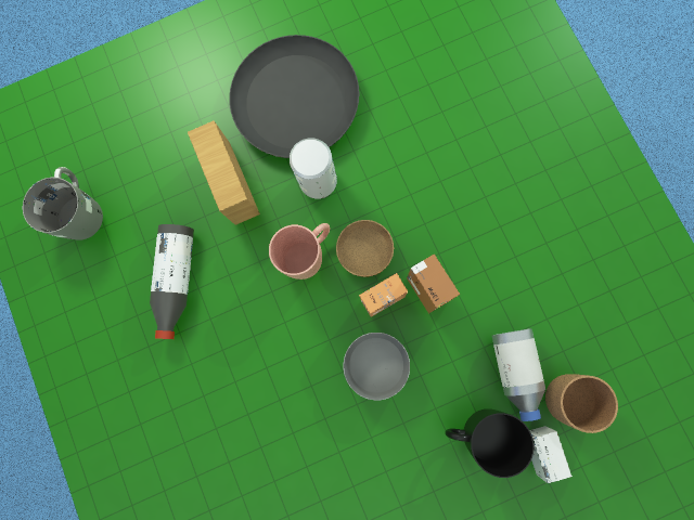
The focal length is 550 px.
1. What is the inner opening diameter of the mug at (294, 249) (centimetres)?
7 cm
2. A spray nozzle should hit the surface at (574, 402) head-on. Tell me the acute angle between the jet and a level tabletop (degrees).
90 degrees
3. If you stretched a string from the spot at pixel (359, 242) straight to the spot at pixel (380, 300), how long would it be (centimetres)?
14 cm
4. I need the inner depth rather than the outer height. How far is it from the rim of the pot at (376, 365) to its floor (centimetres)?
5 cm
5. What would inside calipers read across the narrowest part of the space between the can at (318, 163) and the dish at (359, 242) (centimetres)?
7 cm
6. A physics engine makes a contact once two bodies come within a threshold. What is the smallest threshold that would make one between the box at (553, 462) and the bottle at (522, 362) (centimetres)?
2 cm
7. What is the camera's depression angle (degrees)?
80 degrees
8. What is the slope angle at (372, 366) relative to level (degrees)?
0 degrees
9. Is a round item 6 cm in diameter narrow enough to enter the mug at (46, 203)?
Yes
